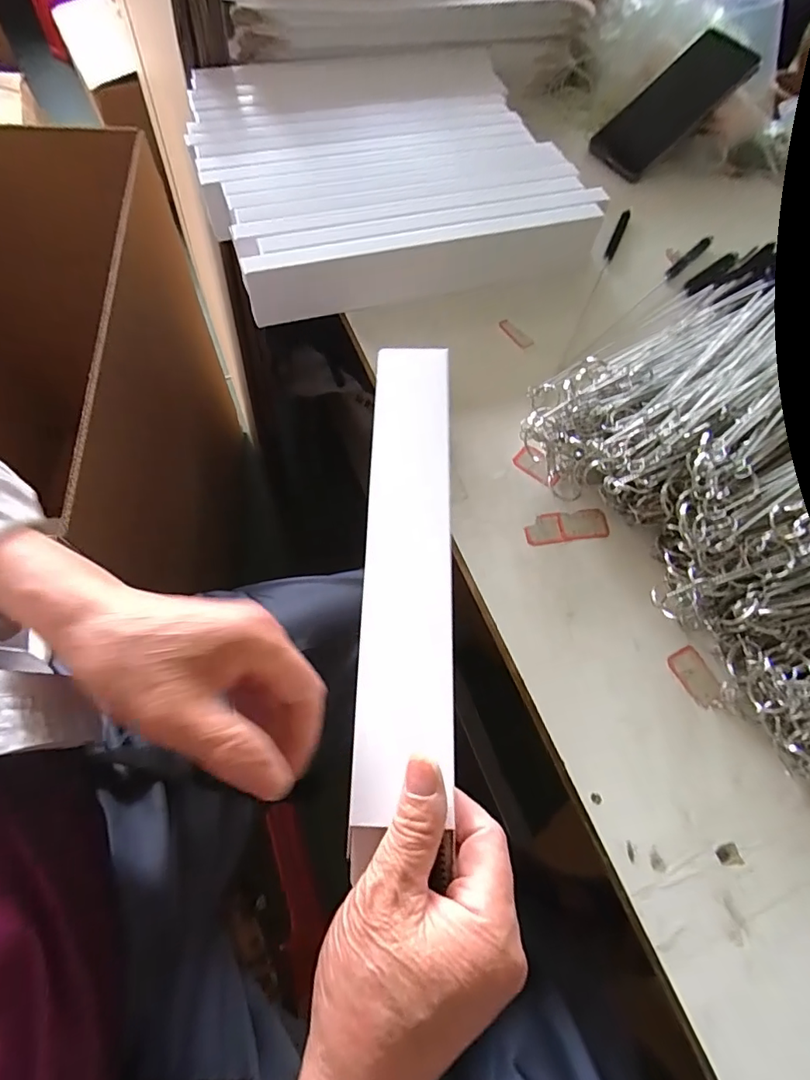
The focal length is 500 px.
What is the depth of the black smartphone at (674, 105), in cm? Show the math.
Edge pixels: (607, 166), (741, 43)
Physical size across the view: about 18.8 cm
Apparent size = sqrt((741 - 607)^2 + (166 - 43)^2) = 182 px
Distance = focal length * physical size / apparent size = 500 * 18.8 / 182 = 51.6 cm
